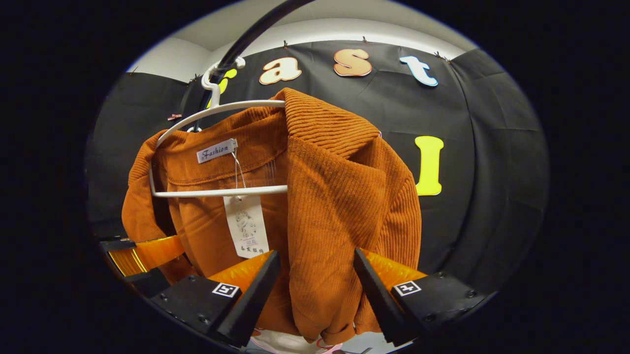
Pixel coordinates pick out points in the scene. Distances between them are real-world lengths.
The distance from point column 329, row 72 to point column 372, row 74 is 20.0 centimeters.
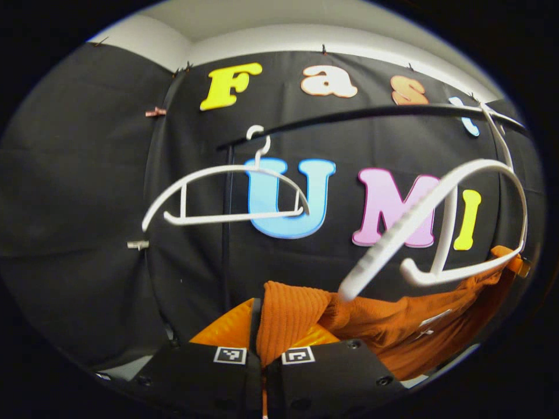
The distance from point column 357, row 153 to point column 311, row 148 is 16.1 centimeters.
